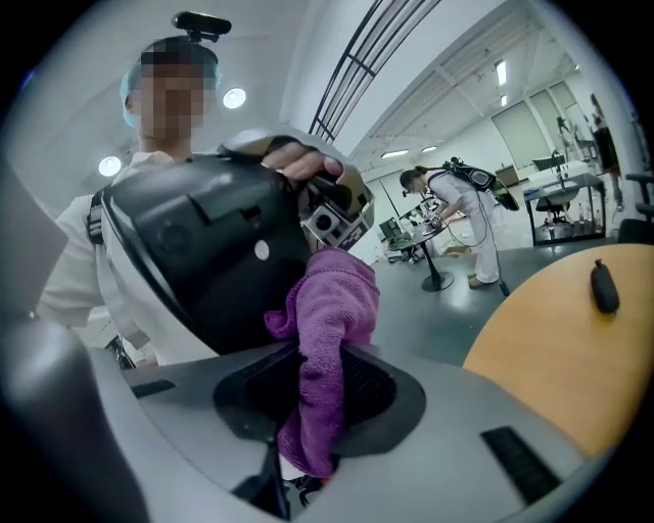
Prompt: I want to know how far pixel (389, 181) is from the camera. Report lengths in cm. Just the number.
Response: 428.8

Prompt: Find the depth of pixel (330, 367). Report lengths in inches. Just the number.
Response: 3.2

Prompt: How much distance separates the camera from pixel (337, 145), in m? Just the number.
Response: 2.574

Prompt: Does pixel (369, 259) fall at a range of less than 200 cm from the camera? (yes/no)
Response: No

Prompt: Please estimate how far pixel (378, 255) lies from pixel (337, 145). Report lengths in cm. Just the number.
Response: 284.3

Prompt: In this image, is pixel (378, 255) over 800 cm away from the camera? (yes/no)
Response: No

